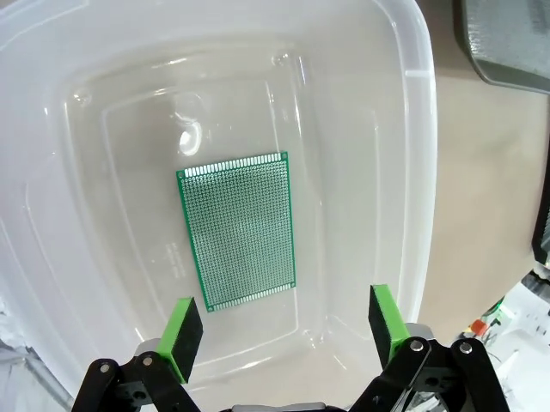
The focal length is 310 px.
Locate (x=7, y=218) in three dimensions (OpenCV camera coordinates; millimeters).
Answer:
(-188, 5, 160)

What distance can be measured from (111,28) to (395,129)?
0.18 meters

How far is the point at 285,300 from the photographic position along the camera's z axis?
0.27 metres

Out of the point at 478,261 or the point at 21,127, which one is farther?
the point at 478,261

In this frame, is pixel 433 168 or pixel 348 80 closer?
pixel 433 168

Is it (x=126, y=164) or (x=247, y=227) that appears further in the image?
(x=247, y=227)

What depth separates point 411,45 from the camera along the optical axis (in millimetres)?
124

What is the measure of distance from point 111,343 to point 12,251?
0.369 ft

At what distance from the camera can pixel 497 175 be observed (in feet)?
1.15

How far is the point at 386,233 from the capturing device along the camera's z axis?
0.19 meters

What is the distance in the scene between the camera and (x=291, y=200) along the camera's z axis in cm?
24.0

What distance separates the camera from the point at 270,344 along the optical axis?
0.29m

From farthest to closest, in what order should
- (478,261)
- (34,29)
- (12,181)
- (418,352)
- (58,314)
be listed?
(478,261) > (58,314) > (12,181) > (34,29) > (418,352)

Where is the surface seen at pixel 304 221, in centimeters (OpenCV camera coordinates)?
(2.4, 0.8, 25.1)

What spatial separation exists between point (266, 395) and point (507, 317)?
84.7 centimetres

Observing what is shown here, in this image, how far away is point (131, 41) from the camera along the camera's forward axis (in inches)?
6.24

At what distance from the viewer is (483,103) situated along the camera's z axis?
293mm

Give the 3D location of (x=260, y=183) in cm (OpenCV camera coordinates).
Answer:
(-1.1, -2.0, 22.4)

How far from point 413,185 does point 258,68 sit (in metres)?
0.13

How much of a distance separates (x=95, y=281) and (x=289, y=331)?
184mm

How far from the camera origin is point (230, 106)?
7.79 inches

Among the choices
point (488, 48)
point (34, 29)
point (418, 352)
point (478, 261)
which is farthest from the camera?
point (478, 261)

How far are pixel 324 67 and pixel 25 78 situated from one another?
0.670 feet
